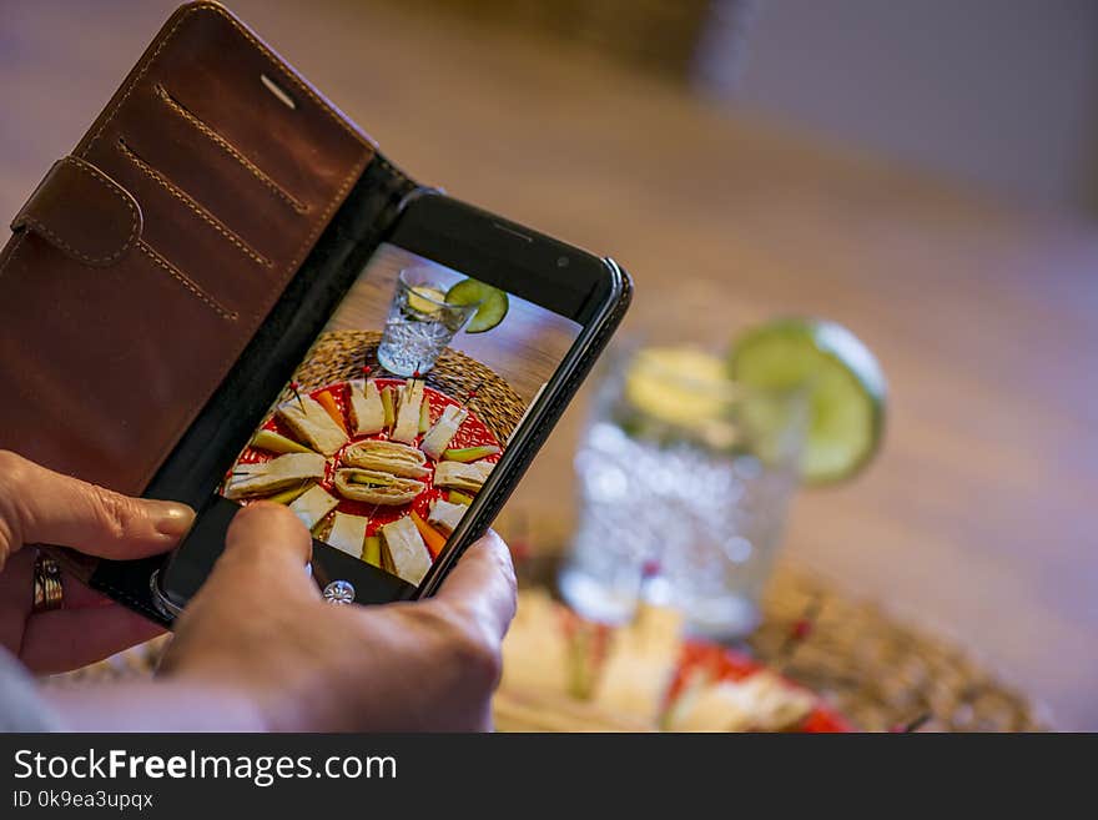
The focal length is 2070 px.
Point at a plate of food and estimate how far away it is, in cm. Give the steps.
Location: (641, 678)
Opposite edges: (504, 658), (849, 723)
Span in pixels = sqrt((849 - 504)**2 + (723 - 658)**2) = 351 px
Physical span ~ 11.6 cm
Distance from the camera = focal length * physical span / span in pixels = 2070 * 11.6 / 351 = 68.4 cm
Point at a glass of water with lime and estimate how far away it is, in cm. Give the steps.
Location: (711, 468)
Opposite edges: (577, 608), (846, 333)
Span in pixels = sqrt((846 - 577)**2 + (608 - 333)**2) = 385 px
Physical span ~ 14.6 cm
Distance from the camera = focal length * physical span / span in pixels = 2070 * 14.6 / 385 = 78.5 cm
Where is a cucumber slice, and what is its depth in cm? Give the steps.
Location: (825, 387)
Opposite edges: (771, 322), (870, 459)
Span in pixels = sqrt((870 - 771)**2 + (459 - 322)**2) = 169 px
Physical span ~ 6.4 cm
Distance from the camera = focal length * physical span / span in pixels = 2070 * 6.4 / 169 = 78.4 cm
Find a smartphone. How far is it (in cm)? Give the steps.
Location: (402, 398)
Opposite edges: (162, 608), (578, 248)
Span in pixels = sqrt((578 - 162)**2 + (608 - 248)**2) = 550 px
Physical span ~ 14.7 cm
Distance from the camera = focal length * physical span / span in pixels = 2070 * 14.7 / 550 = 55.3 cm
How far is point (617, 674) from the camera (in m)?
0.678
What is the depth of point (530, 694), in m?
0.668
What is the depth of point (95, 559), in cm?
55.4
